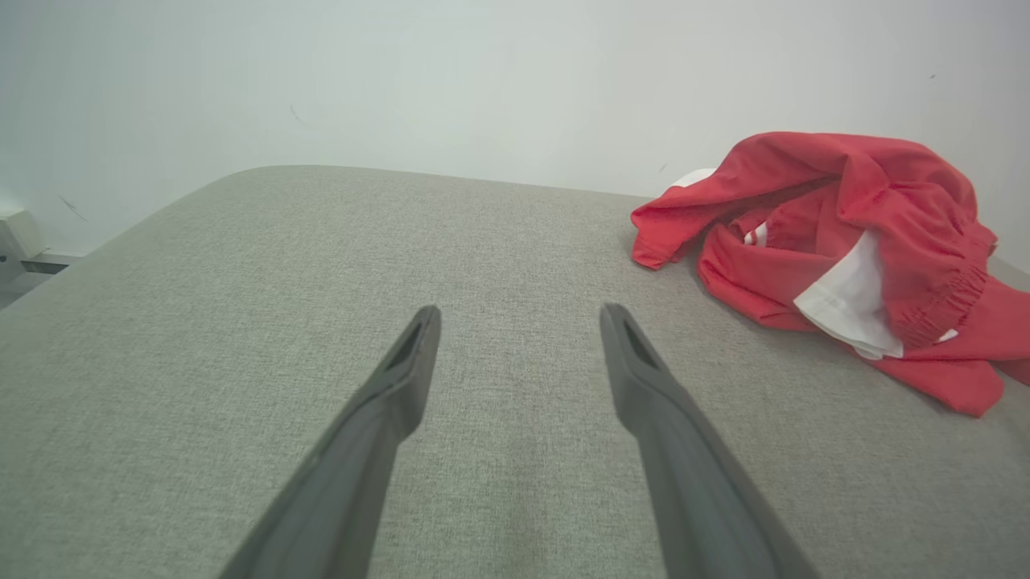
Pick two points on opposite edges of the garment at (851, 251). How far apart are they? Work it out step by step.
True span ≈ 12.9 cm
Opposite edges: (816, 331), (901, 140)
Apparent span = √((901 − 816)² + (331 − 140)²) = 209 px
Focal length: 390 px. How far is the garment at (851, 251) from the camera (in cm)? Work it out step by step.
Distance = focal length × true span / apparent span = 390 × 12.9 / 209 = 24.1 cm
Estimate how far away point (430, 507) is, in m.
0.17
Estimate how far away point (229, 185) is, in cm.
41.3
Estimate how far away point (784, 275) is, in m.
0.25
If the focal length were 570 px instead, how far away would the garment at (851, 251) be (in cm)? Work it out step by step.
Distance = focal length × true span / apparent span = 570 × 12.9 / 209 = 35.2 cm
